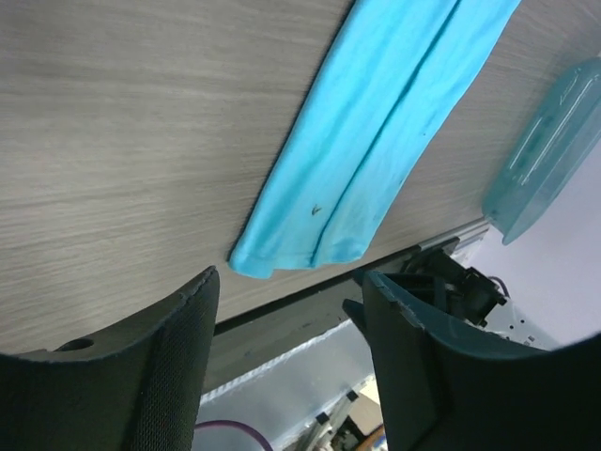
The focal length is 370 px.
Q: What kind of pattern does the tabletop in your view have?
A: It has a streaky, wood-grain pattern.
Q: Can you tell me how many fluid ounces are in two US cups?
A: There are 16 US fluid ounces in two US cups.
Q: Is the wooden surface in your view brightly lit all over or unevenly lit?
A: Unevenly lit, with soft shading
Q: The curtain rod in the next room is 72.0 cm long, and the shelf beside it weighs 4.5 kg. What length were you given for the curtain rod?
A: 72.0 cm
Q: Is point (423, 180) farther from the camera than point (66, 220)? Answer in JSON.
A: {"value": true}
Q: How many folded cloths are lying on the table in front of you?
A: One
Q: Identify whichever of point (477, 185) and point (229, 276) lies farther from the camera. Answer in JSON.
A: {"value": "point (477, 185)"}
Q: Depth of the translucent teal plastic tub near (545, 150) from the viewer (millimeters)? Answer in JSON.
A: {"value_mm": 734}
